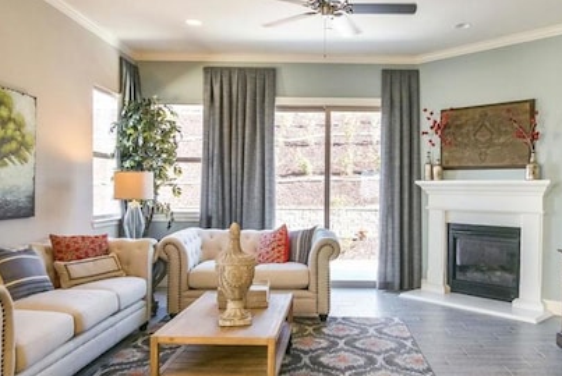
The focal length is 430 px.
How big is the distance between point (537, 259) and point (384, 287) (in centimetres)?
183

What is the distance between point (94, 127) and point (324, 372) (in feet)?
12.1

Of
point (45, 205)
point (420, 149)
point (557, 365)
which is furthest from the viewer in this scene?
point (420, 149)

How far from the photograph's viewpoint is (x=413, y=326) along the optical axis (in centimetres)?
390

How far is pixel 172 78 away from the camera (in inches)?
230

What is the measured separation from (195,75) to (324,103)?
167 cm

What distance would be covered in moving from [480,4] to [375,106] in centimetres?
191

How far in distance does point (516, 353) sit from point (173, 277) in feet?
10.3

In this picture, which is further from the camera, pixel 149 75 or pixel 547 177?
pixel 149 75

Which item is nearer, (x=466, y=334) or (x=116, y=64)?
(x=466, y=334)

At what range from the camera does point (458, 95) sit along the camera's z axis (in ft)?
16.6

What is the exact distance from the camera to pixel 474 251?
4852 mm

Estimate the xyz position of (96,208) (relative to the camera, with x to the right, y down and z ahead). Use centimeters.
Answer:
(-202, 24, 513)

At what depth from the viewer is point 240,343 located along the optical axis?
2419 millimetres

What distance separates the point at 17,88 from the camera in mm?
3814

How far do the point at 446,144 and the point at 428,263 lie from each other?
150cm

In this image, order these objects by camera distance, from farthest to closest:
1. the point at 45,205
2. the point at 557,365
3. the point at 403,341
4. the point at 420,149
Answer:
the point at 420,149 → the point at 45,205 → the point at 403,341 → the point at 557,365

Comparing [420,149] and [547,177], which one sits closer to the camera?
[547,177]

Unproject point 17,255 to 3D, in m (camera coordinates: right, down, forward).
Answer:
(-1.81, 0.48, 3.26)

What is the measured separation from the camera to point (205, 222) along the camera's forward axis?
5504 mm

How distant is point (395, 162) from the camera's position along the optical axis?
5.36m

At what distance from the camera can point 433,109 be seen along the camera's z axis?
208 inches

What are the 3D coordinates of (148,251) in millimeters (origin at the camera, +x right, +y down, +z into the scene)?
(-1186, 586, 4122)
